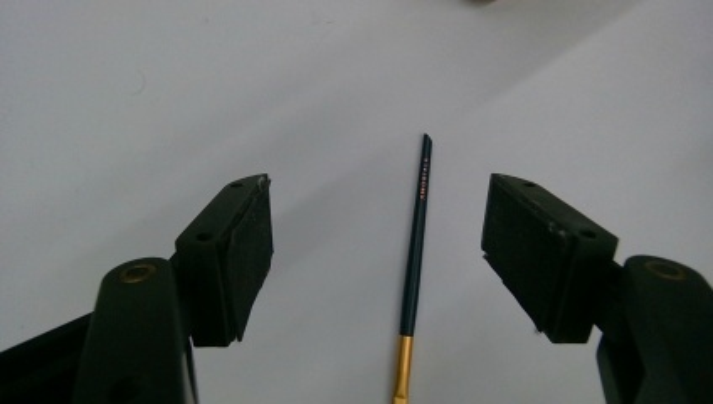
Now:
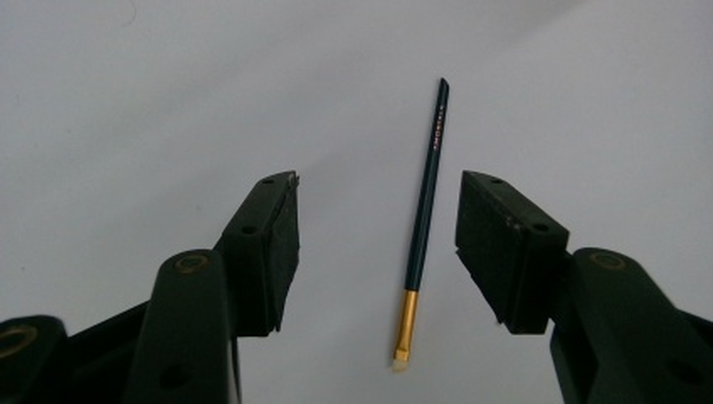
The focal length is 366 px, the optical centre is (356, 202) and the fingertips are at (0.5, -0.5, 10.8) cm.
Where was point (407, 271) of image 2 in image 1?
[401, 316]
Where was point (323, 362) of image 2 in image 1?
out of view
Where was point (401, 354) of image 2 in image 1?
[399, 401]
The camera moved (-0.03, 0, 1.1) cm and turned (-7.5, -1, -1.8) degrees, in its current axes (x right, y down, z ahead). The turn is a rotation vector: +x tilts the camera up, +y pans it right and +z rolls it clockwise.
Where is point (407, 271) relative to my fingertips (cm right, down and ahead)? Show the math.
Same point in image 1: (401, 316)
Lens distortion: small
Corrected for the turn = (401, 316) rotated by (7.5, 1, 1.8) degrees = (403, 267)
Disparity in x = 403 - 407 = -4 px, too small to triangulate
Depth by eye ~ 18.6 cm
Right of the camera = (x - centre x) * depth / focal length = (407 - 356) * 18.6 / 366 = 2.6 cm
Down from the camera = (y - centre y) * depth / focal length = (271 - 202) * 18.6 / 366 = 3.5 cm
Offset = (right, down, depth) - fingertips = (2.6, 3.5, 18.6) - (0.5, -0.5, 10.8) = (2.1, 4.0, 7.8) cm
Is that point where the fingertips would close? no
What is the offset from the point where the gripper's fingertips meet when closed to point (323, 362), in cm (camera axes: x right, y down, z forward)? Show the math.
Same point in image 1: out of view, so can't triangulate
Depth by eye ~ 18.5 cm
Right of the camera = (x - centre x) * depth / focal length = (323 - 356) * 18.5 / 366 = -1.7 cm
Down from the camera = (y - centre y) * depth / focal length = (362 - 202) * 18.5 / 366 = 8.1 cm
Offset = (right, down, depth) - fingertips = (-1.7, 8.1, 18.5) - (0.5, -0.5, 10.8) = (-2.2, 8.6, 7.7) cm
Is that point where the fingertips would close? no
